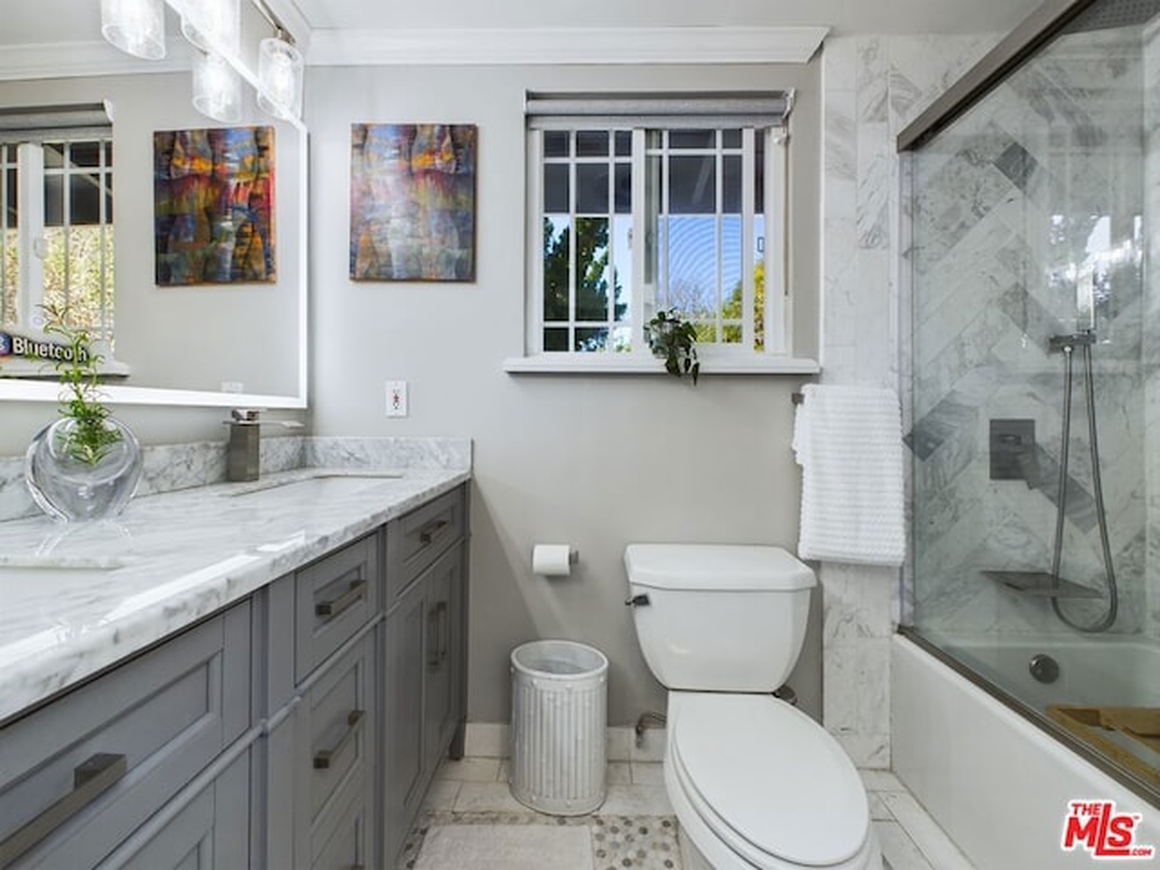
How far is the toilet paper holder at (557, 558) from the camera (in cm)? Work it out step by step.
Endpoints: (531, 560), (576, 560)
True span ≈ 13.2 cm
Apparent span = 576 - 531 = 45 px
Focal length ≈ 540 px
Depth = focal length * true span / apparent span = 540 * 13.2 / 45 = 158.4 cm
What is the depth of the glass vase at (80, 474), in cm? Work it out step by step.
Endpoints: (24, 467), (142, 467)
True span ≈ 18.7 cm
Apparent span = 142 - 24 = 118 px
Depth = focal length * true span / apparent span = 540 * 18.7 / 118 = 85.6 cm
